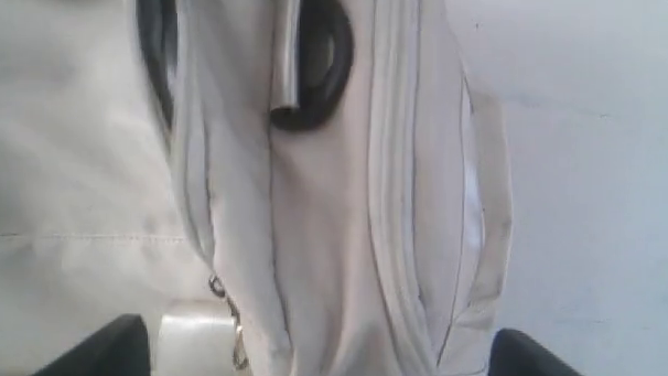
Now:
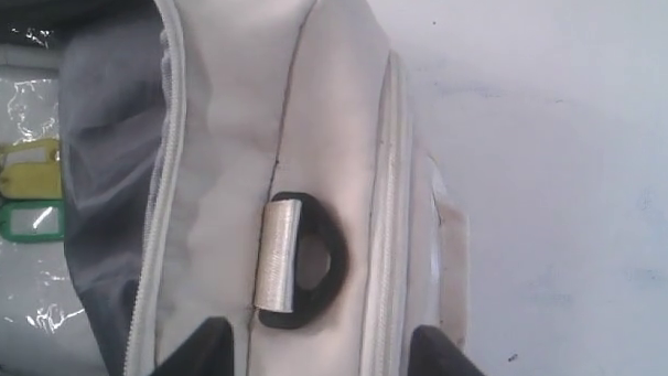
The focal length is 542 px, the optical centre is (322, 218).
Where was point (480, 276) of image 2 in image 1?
[517, 290]
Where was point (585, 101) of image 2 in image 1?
[635, 110]
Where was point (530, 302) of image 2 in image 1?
[570, 321]
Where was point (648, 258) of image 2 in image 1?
out of view
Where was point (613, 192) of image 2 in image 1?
[662, 207]
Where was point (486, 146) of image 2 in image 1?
[528, 153]
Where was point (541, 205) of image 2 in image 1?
[585, 218]
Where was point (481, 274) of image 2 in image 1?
[518, 288]
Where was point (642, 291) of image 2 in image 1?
out of view
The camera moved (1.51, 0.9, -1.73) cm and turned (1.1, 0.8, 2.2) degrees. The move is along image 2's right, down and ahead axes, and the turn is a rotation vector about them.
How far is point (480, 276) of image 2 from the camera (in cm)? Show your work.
Match in image 1: (517, 290)
Lens distortion: small
Without the rotation = (517, 290) rotated by (-1.1, -0.8, -2.2) degrees = (512, 293)
Shift in x = 512 - 480 = 32 px
Pixels from centre = 512 - 322 = 190 px
Depth = (focal length * move right - pixels from centre * move ahead) / shift = (542 * 1.51 - 190 * (-1.73)) / 32 = (818.42 - (-328.7)) / 32 = 1147.12 / 32 = 35.8 cm
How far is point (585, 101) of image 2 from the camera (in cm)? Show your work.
Match in image 1: (635, 110)
Lens distortion: small
Without the rotation = (635, 110) rotated by (-1.1, -0.8, -2.2) degrees = (620, 110)
Shift in x = 620 - 585 = 35 px
Pixels from centre = 620 - 322 = 298 px
Depth = (focal length * move right - pixels from centre * move ahead) / shift = (542 * 1.51 - 298 * (-1.73)) / 35 = (818.42 - (-515.54)) / 35 = 1333.96 / 35 = 38.1 cm
